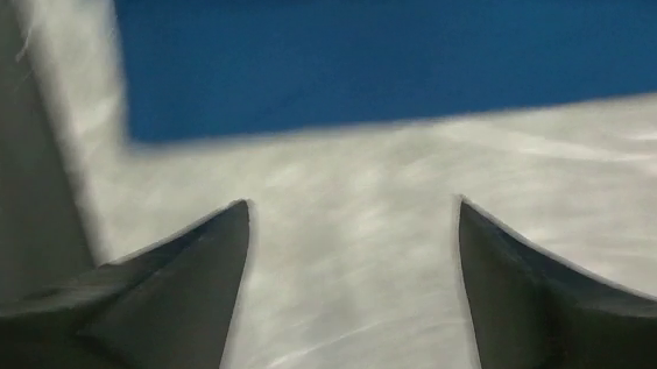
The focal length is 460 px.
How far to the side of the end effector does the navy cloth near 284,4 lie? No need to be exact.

left 2 in

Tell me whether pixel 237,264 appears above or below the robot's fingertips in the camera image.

below

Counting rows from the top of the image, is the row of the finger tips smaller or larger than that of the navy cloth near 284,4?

larger

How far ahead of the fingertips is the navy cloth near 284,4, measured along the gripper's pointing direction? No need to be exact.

about 7 in

